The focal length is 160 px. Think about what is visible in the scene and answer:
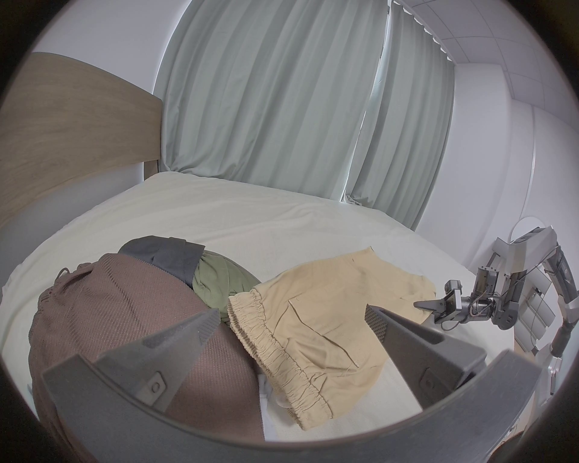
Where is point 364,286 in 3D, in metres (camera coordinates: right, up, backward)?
(0.149, -0.108, -0.284)

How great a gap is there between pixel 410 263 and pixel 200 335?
26.32 inches

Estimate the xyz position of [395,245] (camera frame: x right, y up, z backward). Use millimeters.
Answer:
(496, -62, -646)

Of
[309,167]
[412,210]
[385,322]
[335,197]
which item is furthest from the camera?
[412,210]

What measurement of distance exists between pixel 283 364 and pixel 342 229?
0.586 metres

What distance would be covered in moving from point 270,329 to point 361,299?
0.167 metres

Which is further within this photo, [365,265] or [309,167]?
[309,167]

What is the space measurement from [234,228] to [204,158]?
2.587 feet

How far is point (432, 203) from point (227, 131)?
236.4 cm

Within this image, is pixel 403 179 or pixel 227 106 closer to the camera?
pixel 227 106

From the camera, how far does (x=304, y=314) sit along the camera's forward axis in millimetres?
187

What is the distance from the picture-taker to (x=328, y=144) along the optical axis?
1.076 m

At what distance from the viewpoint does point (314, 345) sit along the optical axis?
14.2 cm

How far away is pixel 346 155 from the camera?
3.788 ft

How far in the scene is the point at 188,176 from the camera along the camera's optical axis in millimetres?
821

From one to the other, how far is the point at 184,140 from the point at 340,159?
1139mm

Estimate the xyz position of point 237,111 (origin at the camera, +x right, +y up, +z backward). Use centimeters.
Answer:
(-33.1, 76.4, -81.1)

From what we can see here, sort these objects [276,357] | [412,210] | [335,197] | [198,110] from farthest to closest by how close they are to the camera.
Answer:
[412,210]
[335,197]
[198,110]
[276,357]

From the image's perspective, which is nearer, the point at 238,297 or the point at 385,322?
the point at 385,322

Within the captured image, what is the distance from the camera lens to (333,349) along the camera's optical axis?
0.443 feet

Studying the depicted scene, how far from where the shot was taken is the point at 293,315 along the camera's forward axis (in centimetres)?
18.2

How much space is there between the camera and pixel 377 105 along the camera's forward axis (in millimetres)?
957

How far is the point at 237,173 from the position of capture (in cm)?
101.8
